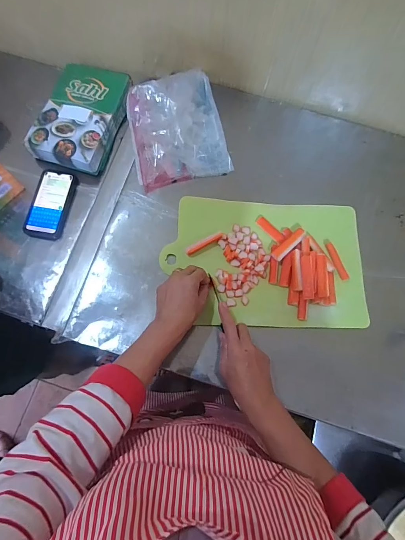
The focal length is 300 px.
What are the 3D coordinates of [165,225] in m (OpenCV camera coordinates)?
(-0.071, -0.085, 0.579)

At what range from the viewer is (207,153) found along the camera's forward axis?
619 millimetres

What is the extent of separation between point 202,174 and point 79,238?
0.288 metres

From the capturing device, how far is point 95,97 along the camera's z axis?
2.280 ft

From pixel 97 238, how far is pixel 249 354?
354 millimetres

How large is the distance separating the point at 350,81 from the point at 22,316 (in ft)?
2.576

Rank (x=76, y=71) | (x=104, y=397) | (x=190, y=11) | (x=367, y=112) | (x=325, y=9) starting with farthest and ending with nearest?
(x=76, y=71), (x=367, y=112), (x=190, y=11), (x=325, y=9), (x=104, y=397)

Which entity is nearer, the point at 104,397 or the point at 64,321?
the point at 104,397

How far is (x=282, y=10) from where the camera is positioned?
0.518 metres

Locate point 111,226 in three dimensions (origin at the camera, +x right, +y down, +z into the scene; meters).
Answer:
(-0.173, -0.082, 0.576)

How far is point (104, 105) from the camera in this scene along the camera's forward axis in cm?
69.1

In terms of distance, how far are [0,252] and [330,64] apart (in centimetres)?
75.2

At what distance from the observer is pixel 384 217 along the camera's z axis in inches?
24.25

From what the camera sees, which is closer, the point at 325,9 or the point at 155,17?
the point at 325,9

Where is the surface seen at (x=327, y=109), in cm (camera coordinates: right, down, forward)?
(25.9, -33.2, 63.5)

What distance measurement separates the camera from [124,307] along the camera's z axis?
541 mm

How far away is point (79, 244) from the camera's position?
622 mm

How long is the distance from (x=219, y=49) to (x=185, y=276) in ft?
1.541

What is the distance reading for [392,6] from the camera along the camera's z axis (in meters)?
0.475

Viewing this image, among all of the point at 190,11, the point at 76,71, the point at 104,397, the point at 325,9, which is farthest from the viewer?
the point at 76,71

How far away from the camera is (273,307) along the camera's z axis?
0.546 metres

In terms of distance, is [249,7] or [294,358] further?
[294,358]

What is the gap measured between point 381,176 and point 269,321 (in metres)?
0.403
